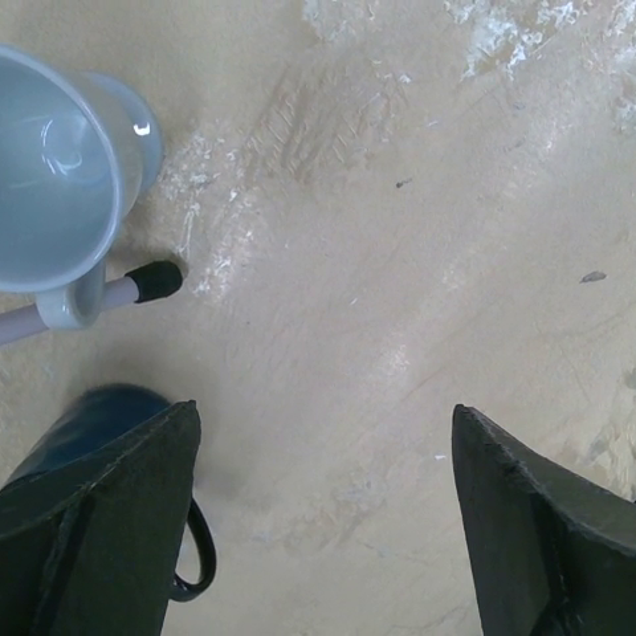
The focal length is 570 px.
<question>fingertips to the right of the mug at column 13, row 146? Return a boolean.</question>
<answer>True</answer>
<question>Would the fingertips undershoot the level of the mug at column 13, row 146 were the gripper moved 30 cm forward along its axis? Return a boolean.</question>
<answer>False</answer>
